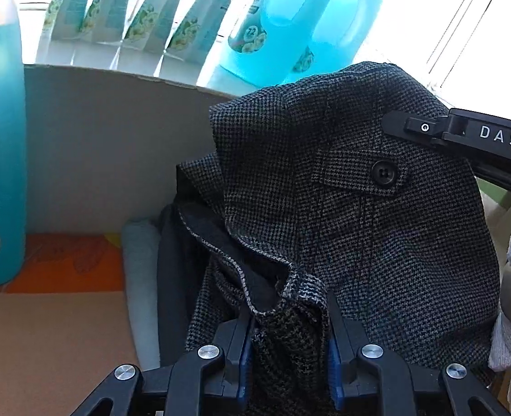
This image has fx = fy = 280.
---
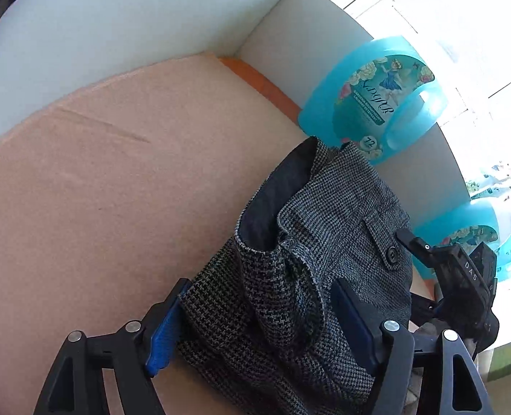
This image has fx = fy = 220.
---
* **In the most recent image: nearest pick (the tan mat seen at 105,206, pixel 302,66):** The tan mat seen at 105,206.
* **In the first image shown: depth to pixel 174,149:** 29.4 centimeters.
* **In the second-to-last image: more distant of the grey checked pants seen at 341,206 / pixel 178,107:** Pixel 178,107.
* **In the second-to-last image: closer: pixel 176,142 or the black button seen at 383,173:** The black button seen at 383,173.
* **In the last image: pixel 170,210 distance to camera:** 13.2 centimeters.
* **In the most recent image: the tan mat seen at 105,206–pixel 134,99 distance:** 10.4 centimeters.
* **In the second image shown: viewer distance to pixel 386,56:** 20.3 centimeters.
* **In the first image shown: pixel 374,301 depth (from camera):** 12.8 centimeters.
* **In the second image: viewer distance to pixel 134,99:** 15.4 centimeters.
